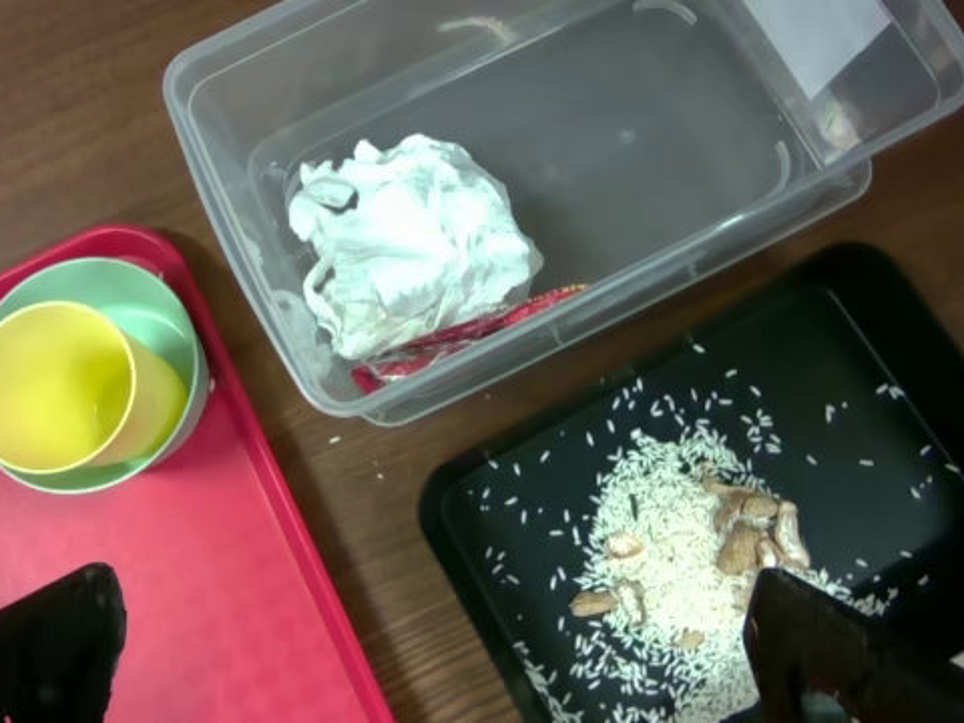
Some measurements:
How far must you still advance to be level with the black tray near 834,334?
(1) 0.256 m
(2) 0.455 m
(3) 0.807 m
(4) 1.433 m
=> (1) 0.256 m
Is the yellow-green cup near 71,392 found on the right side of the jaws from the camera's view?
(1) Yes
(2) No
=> (2) No
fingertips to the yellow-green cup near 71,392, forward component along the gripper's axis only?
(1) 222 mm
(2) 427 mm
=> (1) 222 mm
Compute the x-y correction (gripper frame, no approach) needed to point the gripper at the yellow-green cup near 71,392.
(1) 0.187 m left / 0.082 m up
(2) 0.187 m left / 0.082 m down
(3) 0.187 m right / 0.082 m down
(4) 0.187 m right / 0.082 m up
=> (2) 0.187 m left / 0.082 m down
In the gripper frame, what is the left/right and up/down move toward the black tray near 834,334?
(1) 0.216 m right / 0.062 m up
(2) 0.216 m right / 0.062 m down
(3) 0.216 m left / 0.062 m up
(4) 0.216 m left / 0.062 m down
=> (2) 0.216 m right / 0.062 m down
